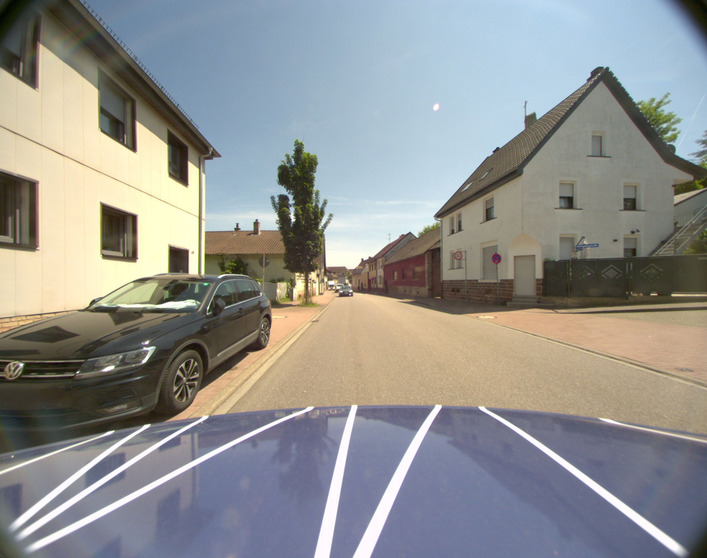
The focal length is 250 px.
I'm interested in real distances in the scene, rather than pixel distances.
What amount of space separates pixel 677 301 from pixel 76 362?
55.6ft

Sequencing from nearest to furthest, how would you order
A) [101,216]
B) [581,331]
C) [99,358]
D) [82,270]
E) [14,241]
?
[99,358] < [14,241] < [82,270] < [101,216] < [581,331]

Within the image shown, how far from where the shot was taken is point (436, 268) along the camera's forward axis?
23.8 m

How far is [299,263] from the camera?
574 inches

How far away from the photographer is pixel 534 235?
12547mm

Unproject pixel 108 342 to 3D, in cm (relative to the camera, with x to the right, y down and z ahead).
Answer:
(-254, 62, 256)

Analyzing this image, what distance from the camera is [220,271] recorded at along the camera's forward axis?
20312 mm

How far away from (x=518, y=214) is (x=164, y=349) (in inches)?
603

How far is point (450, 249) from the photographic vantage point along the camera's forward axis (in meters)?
20.0

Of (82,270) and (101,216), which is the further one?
(101,216)

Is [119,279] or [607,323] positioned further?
[607,323]

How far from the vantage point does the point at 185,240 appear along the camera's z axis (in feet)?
26.9

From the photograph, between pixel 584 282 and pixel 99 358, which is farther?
pixel 584 282

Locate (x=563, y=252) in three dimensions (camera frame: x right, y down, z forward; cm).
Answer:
(1092, -154, 1299)

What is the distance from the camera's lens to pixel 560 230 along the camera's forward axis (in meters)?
12.7

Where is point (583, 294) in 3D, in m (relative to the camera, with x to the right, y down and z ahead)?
(10.23, 0.55, 11.09)

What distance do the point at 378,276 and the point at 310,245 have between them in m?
33.7

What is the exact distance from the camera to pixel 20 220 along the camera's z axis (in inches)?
159

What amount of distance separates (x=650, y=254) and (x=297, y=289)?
73.1ft

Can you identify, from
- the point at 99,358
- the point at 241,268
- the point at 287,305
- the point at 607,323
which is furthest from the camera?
the point at 241,268

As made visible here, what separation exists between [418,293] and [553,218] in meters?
15.7

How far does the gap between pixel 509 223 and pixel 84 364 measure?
16183 millimetres

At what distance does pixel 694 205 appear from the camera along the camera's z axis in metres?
19.0
